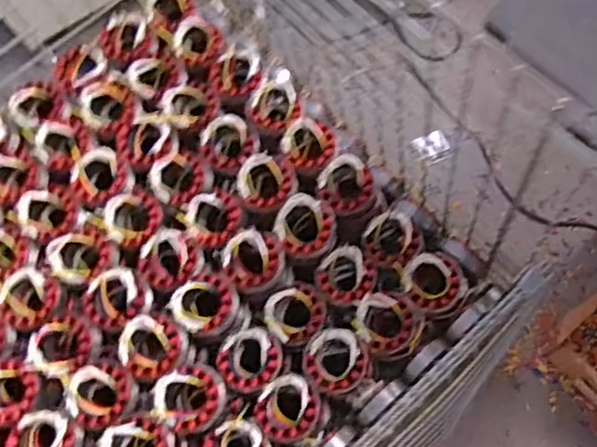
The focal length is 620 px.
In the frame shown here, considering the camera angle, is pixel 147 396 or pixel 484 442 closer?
pixel 147 396

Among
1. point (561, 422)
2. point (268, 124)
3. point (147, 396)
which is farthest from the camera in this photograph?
point (561, 422)

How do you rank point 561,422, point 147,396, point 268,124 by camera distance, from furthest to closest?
point 561,422
point 268,124
point 147,396

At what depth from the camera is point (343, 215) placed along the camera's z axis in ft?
2.941

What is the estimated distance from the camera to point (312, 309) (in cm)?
88.4

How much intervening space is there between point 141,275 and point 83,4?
0.448 metres

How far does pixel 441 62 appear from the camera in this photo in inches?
24.59

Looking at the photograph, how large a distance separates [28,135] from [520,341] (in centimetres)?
94.6

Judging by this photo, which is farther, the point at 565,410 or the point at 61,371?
the point at 565,410

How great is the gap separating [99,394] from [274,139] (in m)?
0.450

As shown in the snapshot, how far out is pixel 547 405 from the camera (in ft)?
3.772

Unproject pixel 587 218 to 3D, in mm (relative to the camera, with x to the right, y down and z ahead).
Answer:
(621, -10, 1258)

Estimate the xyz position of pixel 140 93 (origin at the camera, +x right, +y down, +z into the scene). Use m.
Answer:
(-0.246, -0.207, 1.020)

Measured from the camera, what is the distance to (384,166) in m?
1.021

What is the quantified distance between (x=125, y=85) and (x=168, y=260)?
0.970ft

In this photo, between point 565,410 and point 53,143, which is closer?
point 53,143

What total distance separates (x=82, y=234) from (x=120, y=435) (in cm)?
30.3

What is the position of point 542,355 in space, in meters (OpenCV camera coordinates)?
(0.485, 0.262, 1.175)

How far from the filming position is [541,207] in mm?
1284

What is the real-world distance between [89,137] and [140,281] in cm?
25.4

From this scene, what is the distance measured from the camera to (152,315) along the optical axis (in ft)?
2.915

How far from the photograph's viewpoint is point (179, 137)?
3.228ft

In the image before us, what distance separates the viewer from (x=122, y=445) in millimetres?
836
